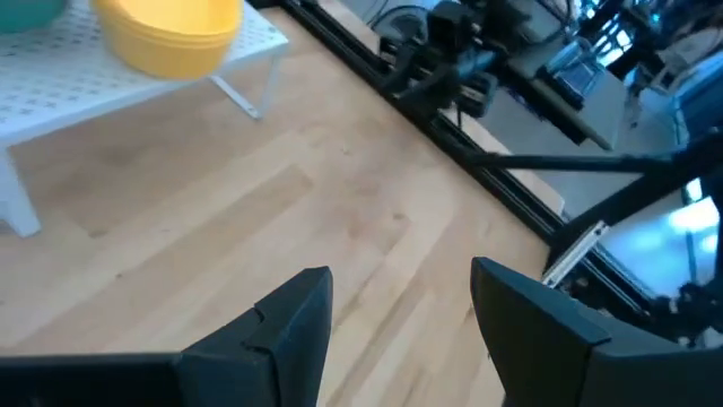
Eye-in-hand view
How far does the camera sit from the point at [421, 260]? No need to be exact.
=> 21 inches
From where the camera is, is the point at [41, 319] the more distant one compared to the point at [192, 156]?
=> No
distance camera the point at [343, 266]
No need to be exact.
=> 18 inches
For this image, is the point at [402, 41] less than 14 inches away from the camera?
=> No
